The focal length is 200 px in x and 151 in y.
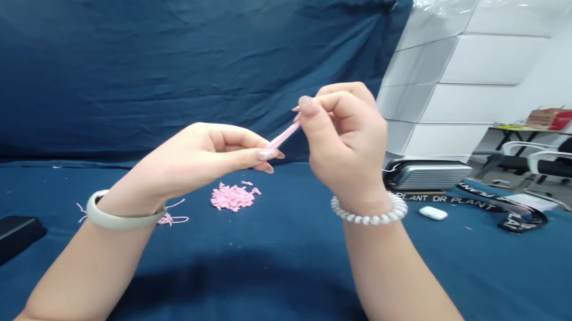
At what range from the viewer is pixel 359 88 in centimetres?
17.5

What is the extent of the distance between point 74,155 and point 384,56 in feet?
3.694

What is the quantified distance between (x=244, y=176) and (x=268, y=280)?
0.419 metres

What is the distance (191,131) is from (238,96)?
0.545 m

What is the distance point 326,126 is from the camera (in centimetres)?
15.6

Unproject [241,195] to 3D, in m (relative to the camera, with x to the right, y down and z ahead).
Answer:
(-0.113, 0.120, 0.506)

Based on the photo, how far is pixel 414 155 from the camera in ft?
2.361

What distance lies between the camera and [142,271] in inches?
10.00

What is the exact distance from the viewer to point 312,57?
0.648 meters

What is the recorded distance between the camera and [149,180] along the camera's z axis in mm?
128

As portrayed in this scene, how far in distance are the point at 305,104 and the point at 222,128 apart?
68 mm

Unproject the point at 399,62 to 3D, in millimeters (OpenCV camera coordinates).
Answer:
(317, -381, 691)

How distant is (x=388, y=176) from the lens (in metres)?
0.655

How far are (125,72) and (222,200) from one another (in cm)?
53.5

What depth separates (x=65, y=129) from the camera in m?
0.531

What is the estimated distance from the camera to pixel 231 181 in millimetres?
603

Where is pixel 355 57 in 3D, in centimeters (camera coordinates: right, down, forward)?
(20.0, -41.2, 68.5)
